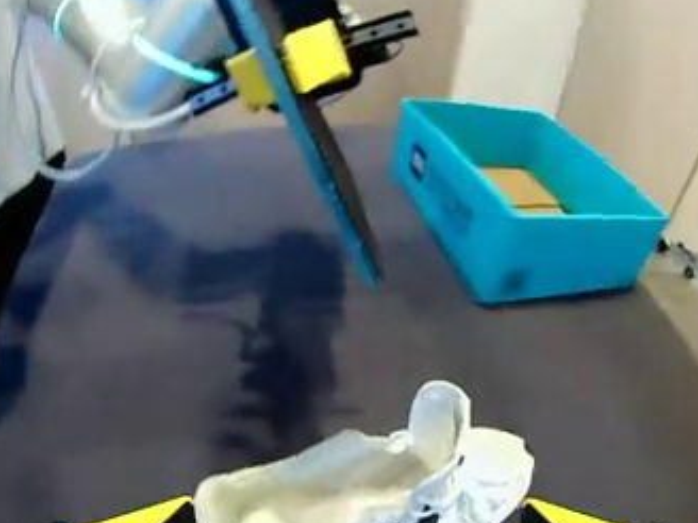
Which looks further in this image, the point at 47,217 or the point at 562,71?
the point at 562,71

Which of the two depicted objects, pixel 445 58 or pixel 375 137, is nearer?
pixel 375 137

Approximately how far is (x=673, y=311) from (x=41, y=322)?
2.431 m

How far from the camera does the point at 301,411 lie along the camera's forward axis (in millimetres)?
419

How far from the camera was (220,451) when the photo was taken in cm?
37.7

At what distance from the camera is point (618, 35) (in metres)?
1.675

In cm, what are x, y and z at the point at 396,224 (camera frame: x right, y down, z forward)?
(7.2, -5.8, 68.1)

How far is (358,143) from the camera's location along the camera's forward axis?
90.4 centimetres

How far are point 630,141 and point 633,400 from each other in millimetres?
2045

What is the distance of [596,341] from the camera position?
1.729 ft

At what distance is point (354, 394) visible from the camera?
44.0 centimetres

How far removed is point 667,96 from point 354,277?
2.099 meters

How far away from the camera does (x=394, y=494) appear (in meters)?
0.316

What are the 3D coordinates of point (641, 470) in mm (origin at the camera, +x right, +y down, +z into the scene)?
(329, 218, 381)

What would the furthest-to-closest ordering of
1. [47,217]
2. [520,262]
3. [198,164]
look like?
1. [198,164]
2. [47,217]
3. [520,262]

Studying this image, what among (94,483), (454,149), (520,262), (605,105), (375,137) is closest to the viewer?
(94,483)

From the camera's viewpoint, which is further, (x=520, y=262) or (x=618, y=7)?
(x=618, y=7)

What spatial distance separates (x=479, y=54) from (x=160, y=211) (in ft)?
4.761

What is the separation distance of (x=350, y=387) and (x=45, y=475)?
332 mm

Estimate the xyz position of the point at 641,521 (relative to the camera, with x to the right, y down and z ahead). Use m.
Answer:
(0.307, 0.254, 0.332)

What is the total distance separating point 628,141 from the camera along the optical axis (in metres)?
1.962

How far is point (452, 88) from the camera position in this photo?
1.729 m

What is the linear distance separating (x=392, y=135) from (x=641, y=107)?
5.543ft
